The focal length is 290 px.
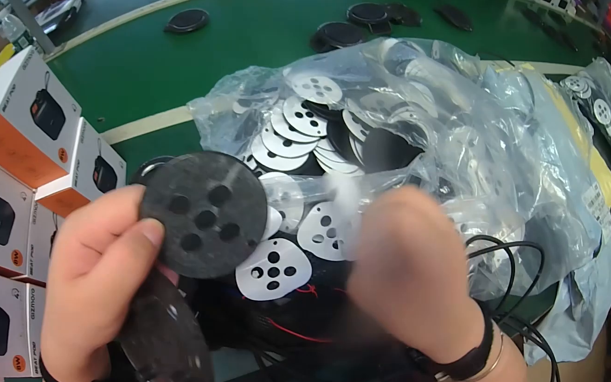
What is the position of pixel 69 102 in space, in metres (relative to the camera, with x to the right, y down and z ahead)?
(-0.257, -0.099, 0.224)

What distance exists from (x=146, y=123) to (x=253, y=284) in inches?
12.01

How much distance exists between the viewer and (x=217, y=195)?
4.92 inches

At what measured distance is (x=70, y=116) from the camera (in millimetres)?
224

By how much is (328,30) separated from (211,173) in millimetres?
465

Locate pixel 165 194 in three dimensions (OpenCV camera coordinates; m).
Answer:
(-0.062, 0.002, 0.116)

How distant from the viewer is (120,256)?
93mm

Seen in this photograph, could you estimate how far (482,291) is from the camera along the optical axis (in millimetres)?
257

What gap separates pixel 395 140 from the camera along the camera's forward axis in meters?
0.29

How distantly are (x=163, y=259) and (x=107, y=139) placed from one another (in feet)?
1.17

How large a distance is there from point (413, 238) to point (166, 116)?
1.190 ft

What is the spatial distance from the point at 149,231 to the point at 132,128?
0.34 metres

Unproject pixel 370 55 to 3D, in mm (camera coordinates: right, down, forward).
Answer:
(97, -188, 363)

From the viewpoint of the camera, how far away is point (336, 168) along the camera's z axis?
293mm

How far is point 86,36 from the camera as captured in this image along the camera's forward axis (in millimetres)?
524

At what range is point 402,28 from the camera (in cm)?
49.6

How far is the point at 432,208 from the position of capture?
149mm
